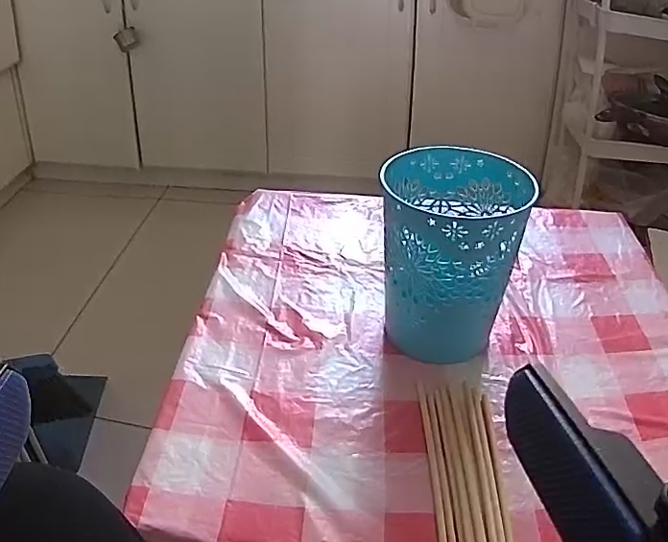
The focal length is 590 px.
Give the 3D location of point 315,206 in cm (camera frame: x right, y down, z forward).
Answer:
(-2.3, -8.0, 73.3)

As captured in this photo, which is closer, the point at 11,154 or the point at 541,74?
the point at 541,74

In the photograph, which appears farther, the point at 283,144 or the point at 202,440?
the point at 283,144

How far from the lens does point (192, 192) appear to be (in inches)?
63.96

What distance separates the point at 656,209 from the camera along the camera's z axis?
1.287 metres

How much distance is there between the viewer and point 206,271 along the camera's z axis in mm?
1337

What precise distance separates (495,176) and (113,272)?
103.8 cm

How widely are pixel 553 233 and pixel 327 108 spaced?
0.887 meters

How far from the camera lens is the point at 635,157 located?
3.829 ft

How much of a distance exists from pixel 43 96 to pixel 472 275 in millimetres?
1461

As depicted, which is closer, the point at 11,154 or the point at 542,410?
the point at 542,410

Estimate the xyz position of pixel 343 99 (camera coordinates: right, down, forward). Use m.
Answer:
(0.027, -0.425, 1.428)

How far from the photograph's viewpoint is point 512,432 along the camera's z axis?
0.114 m

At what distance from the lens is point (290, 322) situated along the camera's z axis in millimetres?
557

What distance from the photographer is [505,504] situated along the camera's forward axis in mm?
392

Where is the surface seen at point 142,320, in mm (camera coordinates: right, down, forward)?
(-398, 110, 1193)

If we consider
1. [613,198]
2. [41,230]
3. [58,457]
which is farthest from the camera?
[41,230]

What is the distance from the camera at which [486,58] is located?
1.320 meters

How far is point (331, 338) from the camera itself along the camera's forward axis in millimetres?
545

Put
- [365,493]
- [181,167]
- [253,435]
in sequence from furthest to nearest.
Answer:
1. [181,167]
2. [253,435]
3. [365,493]

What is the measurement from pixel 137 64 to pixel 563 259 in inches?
47.46

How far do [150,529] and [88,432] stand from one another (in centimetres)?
59.0

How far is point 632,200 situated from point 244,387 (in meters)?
1.159
